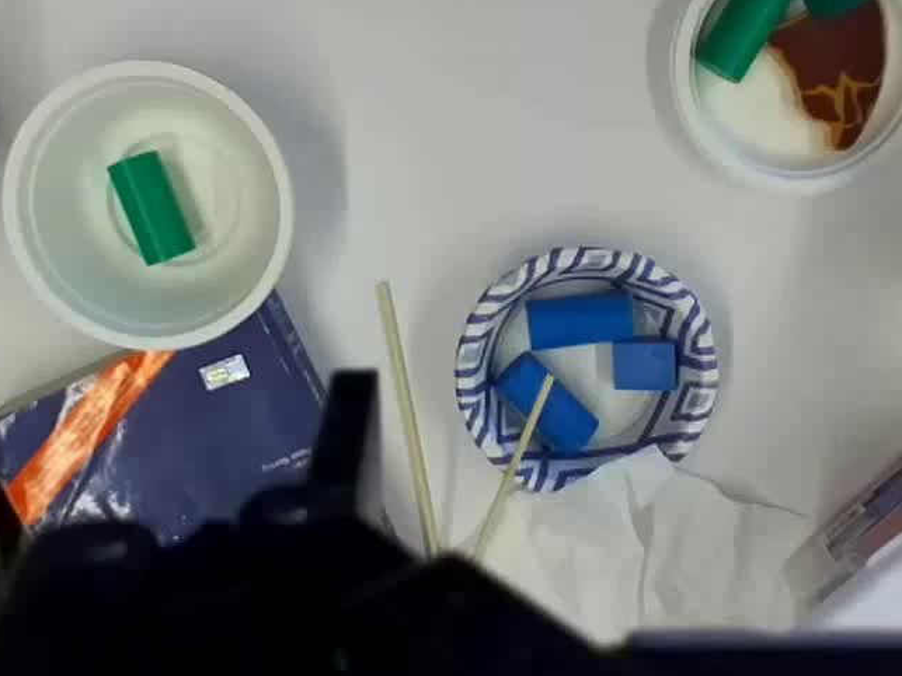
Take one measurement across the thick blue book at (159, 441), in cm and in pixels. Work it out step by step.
Physical size ≈ 18.1 cm
Edge pixels: (13, 505), (316, 375)
Size in the image = √((316 - 13)² + (505 - 375)²) = 330 px
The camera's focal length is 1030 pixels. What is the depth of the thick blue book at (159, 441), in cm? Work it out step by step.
Depth = focal length × physical size / size in the image = 1030 × 18.1 / 330 = 56.5 cm
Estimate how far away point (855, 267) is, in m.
0.620
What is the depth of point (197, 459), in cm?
58.6
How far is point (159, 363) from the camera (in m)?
0.575
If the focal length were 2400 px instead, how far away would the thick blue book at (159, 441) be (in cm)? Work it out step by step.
Depth = focal length × physical size / size in the image = 2400 × 18.1 / 330 = 131.6 cm
